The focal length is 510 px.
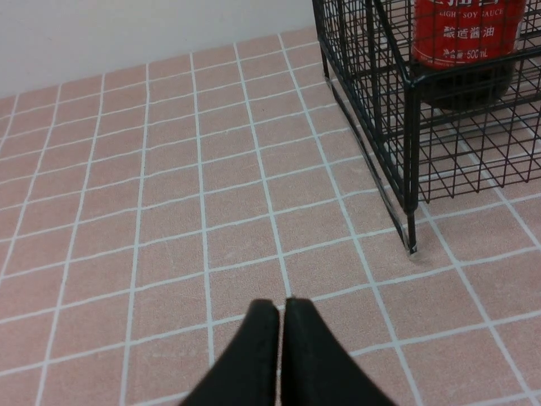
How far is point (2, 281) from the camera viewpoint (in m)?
0.356

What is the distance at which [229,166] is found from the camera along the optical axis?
408mm

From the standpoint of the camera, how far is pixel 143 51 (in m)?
0.558

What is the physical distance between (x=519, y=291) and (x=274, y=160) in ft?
0.656

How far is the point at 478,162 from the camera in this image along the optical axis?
1.159ft

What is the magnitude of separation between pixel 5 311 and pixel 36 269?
3.5cm

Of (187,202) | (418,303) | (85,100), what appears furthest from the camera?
(85,100)

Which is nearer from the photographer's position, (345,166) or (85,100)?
(345,166)

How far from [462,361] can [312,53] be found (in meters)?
0.354

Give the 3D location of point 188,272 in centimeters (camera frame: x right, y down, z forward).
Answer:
(-5.3, 4.5, 33.1)

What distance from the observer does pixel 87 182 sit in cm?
42.5

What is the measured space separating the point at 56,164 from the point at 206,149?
139 mm

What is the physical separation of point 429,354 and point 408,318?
23mm

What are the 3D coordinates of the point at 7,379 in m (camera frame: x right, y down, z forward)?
(-0.152, 0.102, 0.294)

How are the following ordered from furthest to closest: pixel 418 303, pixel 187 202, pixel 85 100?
pixel 85 100, pixel 187 202, pixel 418 303

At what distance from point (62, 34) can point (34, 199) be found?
206 millimetres

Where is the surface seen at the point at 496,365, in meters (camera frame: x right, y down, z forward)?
(0.110, 0.079, 0.249)

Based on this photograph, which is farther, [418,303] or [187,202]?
[187,202]

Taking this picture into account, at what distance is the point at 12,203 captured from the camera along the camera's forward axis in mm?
422

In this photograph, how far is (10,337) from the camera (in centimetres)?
31.7

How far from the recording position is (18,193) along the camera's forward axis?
1.415ft

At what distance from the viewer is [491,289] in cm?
28.1
